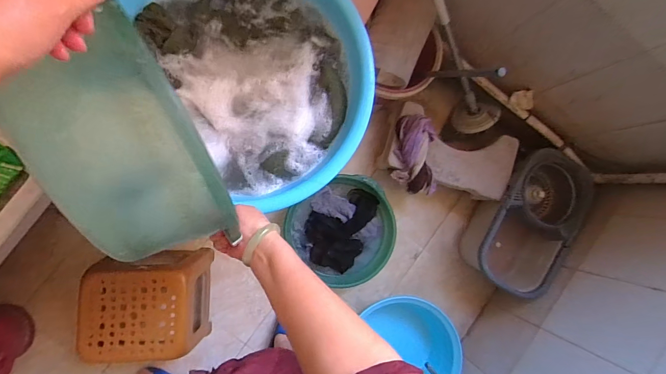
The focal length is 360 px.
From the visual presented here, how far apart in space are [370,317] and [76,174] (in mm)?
1009

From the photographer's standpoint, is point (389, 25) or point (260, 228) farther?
point (389, 25)

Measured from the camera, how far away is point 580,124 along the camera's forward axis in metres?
1.07

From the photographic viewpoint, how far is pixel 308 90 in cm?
64.1

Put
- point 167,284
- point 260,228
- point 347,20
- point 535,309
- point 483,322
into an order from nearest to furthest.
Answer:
point 260,228
point 347,20
point 167,284
point 535,309
point 483,322

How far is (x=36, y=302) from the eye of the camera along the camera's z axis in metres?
1.08

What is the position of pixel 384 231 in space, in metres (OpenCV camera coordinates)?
(0.161, 0.139, 1.132)

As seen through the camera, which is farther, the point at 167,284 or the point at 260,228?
the point at 167,284

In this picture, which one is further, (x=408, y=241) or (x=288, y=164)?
(x=408, y=241)

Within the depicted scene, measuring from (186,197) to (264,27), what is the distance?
0.42 meters

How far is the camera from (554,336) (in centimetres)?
100.6

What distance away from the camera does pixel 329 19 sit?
64.8cm

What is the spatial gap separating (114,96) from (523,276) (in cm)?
125.3

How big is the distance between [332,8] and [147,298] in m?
0.80

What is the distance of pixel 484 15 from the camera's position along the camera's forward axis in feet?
3.36

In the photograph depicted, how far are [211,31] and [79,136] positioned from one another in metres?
0.40

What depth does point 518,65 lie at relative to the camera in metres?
1.06

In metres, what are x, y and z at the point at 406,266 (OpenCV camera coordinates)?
(0.256, 0.278, 1.269)

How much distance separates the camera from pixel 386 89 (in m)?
1.03

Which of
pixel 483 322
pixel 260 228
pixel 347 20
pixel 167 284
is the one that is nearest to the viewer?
pixel 260 228

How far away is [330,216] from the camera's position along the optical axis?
113.1 centimetres

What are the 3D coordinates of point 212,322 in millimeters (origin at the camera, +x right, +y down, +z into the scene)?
(-379, 427, 1145)

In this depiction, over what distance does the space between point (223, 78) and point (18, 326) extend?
0.96 meters
